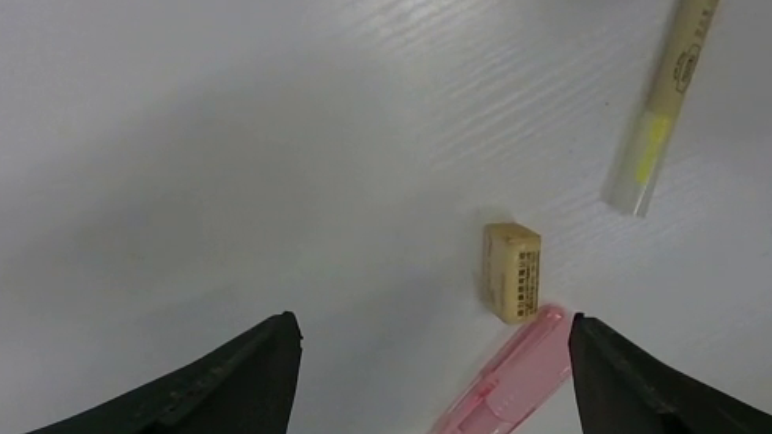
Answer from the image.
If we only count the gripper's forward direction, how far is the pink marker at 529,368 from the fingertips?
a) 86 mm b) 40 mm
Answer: b
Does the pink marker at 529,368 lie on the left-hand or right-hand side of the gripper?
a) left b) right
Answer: b
